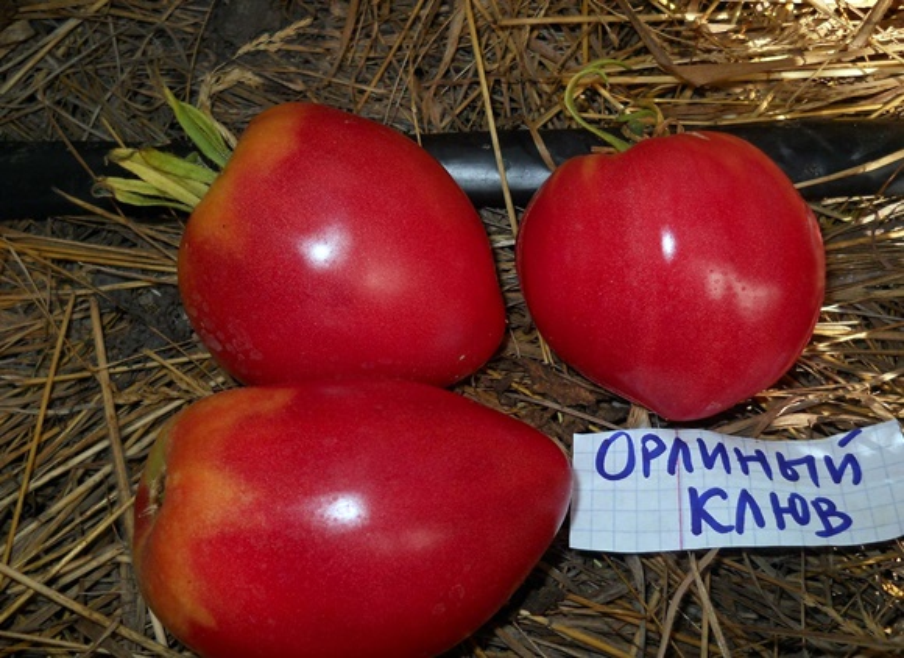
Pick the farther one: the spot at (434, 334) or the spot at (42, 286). the spot at (42, 286)
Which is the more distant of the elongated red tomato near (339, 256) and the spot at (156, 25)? the spot at (156, 25)
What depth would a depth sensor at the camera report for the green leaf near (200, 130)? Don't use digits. thirty-six centimetres
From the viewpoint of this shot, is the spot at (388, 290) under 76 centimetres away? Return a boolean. true
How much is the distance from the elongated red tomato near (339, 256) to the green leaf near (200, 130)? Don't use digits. five centimetres
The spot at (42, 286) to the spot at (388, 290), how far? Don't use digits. twelve centimetres
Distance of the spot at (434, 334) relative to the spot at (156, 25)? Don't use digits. fifteen centimetres
